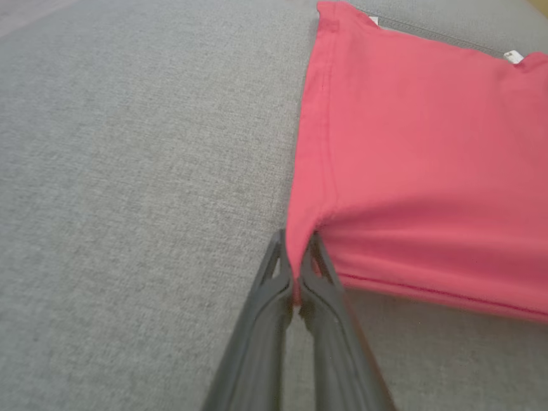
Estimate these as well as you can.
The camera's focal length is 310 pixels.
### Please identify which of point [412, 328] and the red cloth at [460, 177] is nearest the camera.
point [412, 328]

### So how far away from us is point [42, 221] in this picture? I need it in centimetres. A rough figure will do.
14

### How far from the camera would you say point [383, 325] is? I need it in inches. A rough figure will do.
5

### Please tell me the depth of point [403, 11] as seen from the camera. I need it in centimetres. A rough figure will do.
49

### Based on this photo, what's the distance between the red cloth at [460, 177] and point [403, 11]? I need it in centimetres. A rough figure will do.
47

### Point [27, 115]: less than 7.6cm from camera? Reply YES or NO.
NO.

